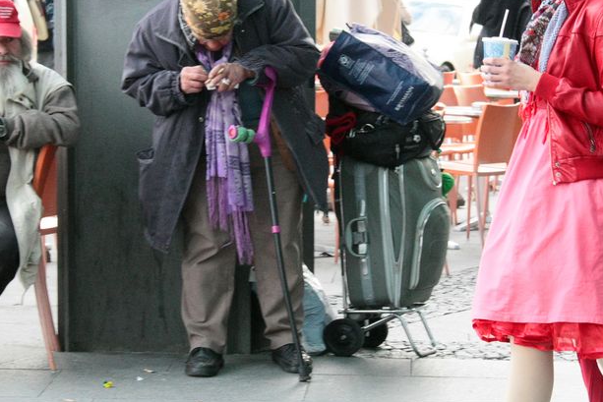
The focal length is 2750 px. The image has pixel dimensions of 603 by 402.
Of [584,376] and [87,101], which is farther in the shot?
[87,101]

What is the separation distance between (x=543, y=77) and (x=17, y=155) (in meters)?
4.24

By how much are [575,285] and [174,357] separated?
4.63 m

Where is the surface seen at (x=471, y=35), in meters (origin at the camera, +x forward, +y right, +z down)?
(42.53, 2.63, -2.55)

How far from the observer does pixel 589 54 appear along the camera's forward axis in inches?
299

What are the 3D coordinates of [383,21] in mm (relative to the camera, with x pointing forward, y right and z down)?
(19116, 567, -1251)

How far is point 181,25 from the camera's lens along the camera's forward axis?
35.5 feet

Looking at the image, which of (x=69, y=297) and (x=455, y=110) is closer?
(x=69, y=297)

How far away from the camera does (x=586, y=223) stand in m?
7.52

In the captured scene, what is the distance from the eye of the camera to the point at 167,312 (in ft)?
39.2

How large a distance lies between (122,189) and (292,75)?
133 centimetres

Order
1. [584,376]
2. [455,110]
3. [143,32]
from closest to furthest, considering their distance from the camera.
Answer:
[584,376] < [143,32] < [455,110]

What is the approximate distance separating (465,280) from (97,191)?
176 inches

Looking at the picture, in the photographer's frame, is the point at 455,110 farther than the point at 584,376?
Yes

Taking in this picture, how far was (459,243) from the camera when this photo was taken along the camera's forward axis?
19.0 meters

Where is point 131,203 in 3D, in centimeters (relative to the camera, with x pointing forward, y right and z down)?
(1184, -73, 1)

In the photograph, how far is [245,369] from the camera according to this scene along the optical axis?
11499 mm

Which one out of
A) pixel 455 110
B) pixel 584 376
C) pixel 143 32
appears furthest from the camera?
pixel 455 110

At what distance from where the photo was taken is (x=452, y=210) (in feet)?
66.4

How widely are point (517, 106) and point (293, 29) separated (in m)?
6.78

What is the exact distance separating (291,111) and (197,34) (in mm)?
686

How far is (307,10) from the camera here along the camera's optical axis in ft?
39.6

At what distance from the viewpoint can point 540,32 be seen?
7.82 metres
